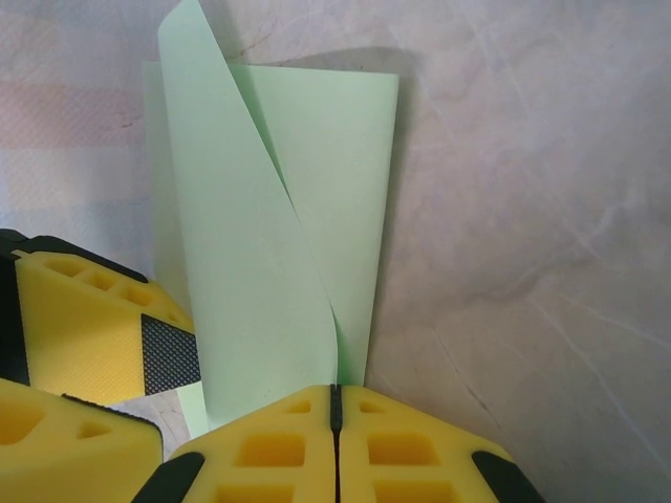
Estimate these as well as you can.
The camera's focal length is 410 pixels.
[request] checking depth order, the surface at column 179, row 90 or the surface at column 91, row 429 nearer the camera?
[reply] The surface at column 91, row 429.
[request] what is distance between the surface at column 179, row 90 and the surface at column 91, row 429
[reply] 8.4 centimeters.
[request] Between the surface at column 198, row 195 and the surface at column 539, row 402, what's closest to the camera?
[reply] The surface at column 539, row 402.
